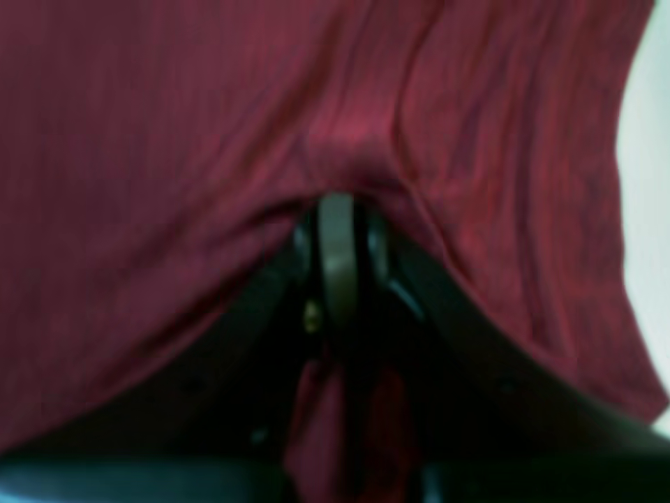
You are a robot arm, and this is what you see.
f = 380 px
pixel column 24, row 70 depth (from camera): 12.5cm.
real distance pixel column 442, row 292 to pixel column 23, row 53: 14.8cm.
pixel column 657, row 171 depth value: 10.4cm.
pixel column 657, row 171 to pixel column 228, row 46 dist: 13.3cm.
pixel column 23, row 53 camera range: 12.5cm.
